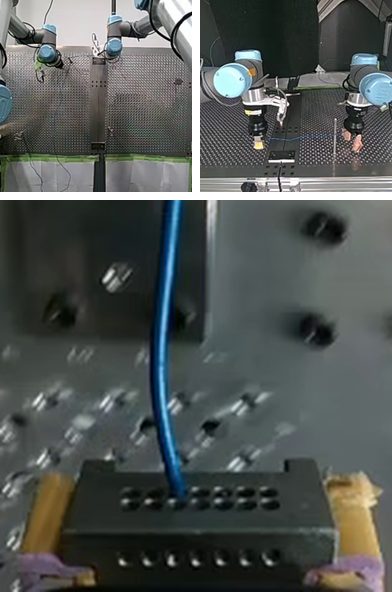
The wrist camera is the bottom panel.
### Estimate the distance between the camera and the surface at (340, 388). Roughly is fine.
9 in.

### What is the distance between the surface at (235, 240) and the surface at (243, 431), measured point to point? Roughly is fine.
2 in.

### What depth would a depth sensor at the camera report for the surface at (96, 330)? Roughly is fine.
8 in.

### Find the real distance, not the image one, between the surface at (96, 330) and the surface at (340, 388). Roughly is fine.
3 in.

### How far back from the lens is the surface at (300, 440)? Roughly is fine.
9 in.

